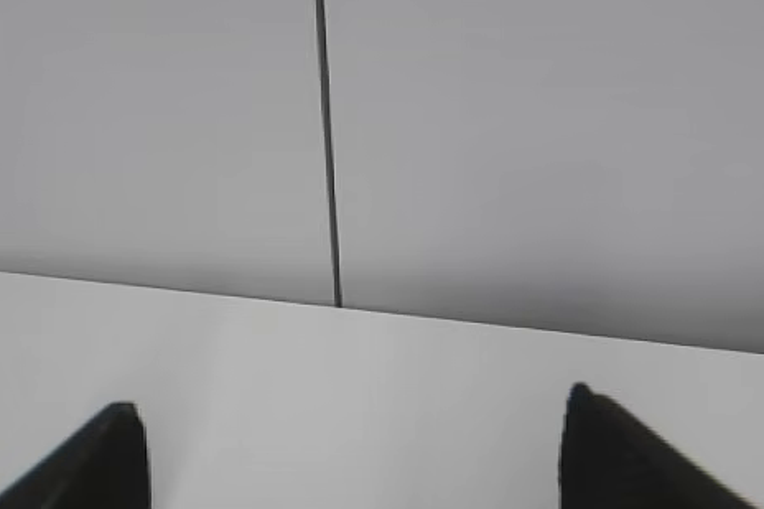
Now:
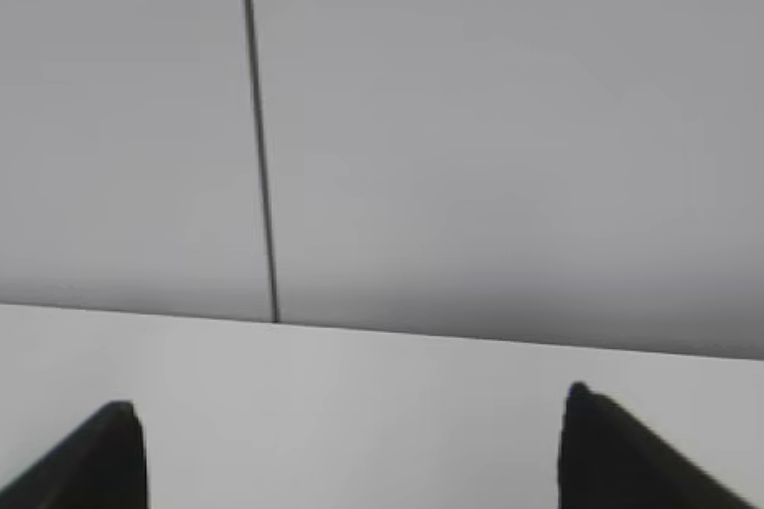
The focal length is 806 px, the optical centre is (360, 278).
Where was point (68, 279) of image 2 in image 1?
[137, 260]
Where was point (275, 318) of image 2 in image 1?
[338, 302]
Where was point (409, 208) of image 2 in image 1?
[470, 197]
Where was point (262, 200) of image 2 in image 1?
[325, 187]
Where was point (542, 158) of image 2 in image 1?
[607, 150]
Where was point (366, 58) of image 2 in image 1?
[432, 49]
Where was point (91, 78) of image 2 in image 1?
[165, 67]
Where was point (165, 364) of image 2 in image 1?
[229, 345]
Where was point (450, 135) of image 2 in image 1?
[514, 126]
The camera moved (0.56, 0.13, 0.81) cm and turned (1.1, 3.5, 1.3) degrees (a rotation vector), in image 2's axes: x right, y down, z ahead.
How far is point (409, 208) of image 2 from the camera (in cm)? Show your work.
In image 1: (470, 197)
Lens distortion: small
Without the rotation = (470, 197) rotated by (-1.1, -3.5, -1.3) degrees = (418, 211)
Parallax in x = 418 − 409 = 9 px, too small to triangulate
Depth by eye ≈ 45.8 cm
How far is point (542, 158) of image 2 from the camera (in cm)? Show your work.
In image 1: (607, 150)
Lens distortion: small
Without the rotation = (607, 150) rotated by (-1.1, -3.5, -1.3) degrees = (551, 163)
Parallax in x = 551 − 542 = 9 px, too small to triangulate
Depth by eye ≈ 42.7 cm
